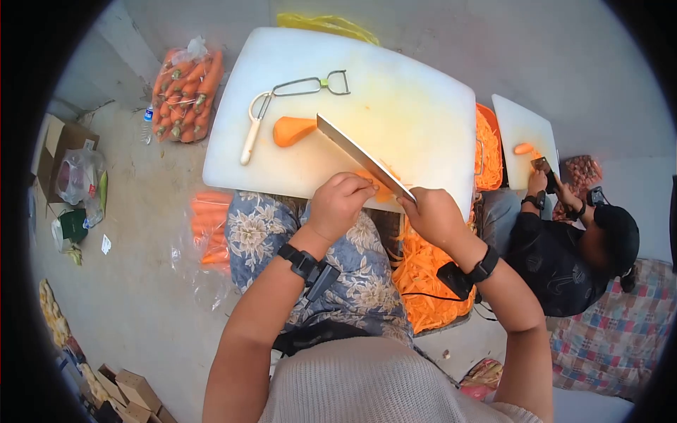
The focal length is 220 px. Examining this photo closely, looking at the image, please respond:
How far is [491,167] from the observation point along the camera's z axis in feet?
1.86

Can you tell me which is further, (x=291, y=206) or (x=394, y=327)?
(x=291, y=206)

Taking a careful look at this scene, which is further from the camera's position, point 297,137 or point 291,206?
point 291,206

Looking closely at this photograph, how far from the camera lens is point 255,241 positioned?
0.34 meters

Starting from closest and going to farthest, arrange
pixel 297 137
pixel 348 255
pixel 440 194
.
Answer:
pixel 440 194
pixel 297 137
pixel 348 255

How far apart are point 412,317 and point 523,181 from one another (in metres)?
0.62

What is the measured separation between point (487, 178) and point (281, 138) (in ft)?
1.99

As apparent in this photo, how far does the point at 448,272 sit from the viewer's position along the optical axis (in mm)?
311

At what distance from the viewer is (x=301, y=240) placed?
1.049ft

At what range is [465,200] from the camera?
1.450ft

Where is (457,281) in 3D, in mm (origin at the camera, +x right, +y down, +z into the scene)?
(153, 88, 299)

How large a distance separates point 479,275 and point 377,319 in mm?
235

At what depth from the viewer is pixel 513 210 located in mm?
565

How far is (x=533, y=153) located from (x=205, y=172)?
1056 mm

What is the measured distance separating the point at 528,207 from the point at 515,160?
178 millimetres

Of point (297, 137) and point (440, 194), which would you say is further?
point (297, 137)

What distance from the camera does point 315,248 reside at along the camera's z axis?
0.32 meters

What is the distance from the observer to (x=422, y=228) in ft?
0.98

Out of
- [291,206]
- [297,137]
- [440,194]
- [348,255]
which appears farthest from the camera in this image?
[291,206]

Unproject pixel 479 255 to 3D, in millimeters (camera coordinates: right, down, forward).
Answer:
(178, 46, 280)

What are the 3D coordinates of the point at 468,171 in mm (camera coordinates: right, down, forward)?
(250, -117, 434)

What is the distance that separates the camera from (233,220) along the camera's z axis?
333 mm

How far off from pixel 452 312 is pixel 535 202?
1.569 ft
